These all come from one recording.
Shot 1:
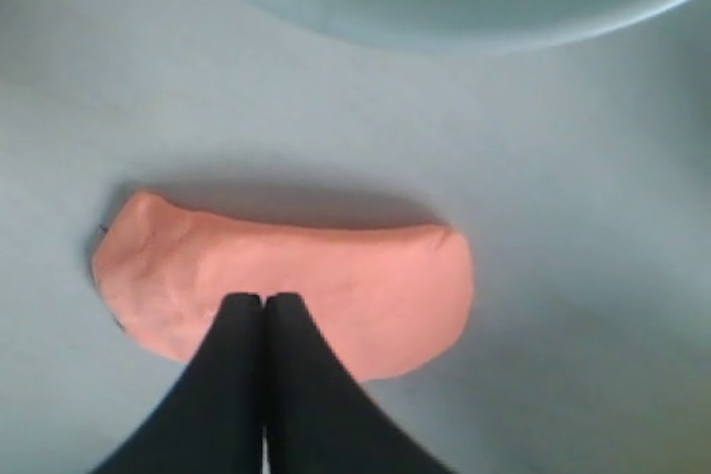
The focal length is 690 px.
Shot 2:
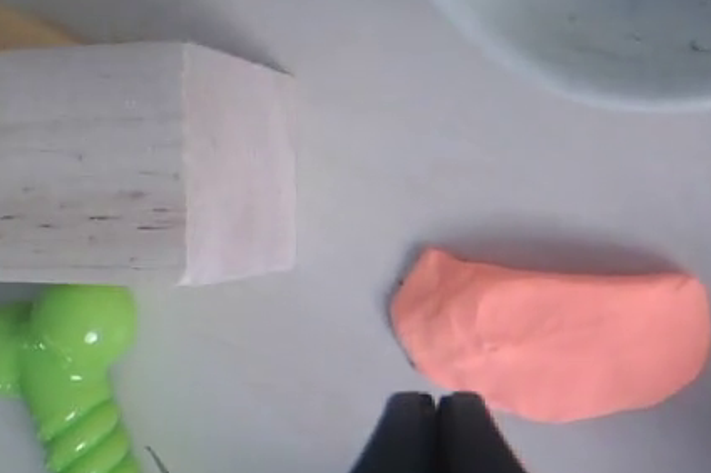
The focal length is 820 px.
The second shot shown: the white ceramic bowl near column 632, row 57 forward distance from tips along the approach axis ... 4.3 inches
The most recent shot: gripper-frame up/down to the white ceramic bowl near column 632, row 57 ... up by 1.6 inches
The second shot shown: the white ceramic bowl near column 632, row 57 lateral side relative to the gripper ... right
